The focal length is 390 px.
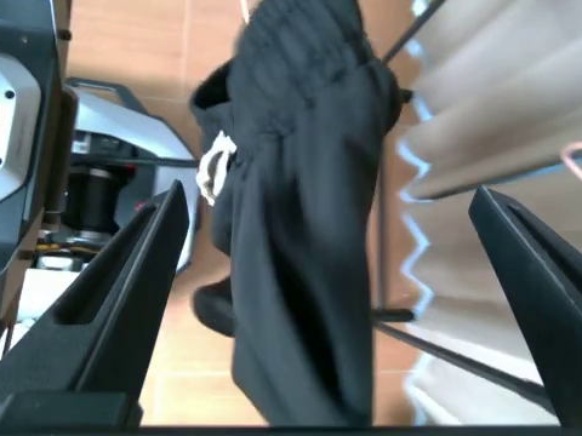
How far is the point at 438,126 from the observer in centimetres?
116.4

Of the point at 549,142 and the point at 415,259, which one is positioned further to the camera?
the point at 415,259

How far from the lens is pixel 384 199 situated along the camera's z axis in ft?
4.30

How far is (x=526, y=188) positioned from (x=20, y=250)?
0.87 meters

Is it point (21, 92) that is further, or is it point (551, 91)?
point (551, 91)

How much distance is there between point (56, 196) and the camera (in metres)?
0.43

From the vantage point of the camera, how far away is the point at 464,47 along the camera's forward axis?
1.08m

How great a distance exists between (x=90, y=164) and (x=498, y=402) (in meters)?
1.12

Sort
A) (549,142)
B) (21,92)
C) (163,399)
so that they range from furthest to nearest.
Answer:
(163,399) > (549,142) > (21,92)

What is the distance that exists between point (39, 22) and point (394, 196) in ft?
3.67

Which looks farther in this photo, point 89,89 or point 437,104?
point 437,104

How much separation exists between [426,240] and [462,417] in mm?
542

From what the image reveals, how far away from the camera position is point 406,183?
4.366 ft

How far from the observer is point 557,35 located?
2.528 ft

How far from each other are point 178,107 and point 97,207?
42.8 centimetres

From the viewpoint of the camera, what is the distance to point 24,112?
1.168 feet

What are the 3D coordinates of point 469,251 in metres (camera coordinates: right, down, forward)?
(0.486, 0.091, 1.042)

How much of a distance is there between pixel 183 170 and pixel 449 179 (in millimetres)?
719

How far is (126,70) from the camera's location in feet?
3.87

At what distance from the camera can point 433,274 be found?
118.5cm

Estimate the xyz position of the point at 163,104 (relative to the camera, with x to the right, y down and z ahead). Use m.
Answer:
(-0.391, -0.347, 1.196)

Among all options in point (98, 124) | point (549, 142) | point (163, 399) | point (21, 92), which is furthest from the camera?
point (163, 399)

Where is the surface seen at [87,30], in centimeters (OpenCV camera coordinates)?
(-60.7, -56.1, 116.2)
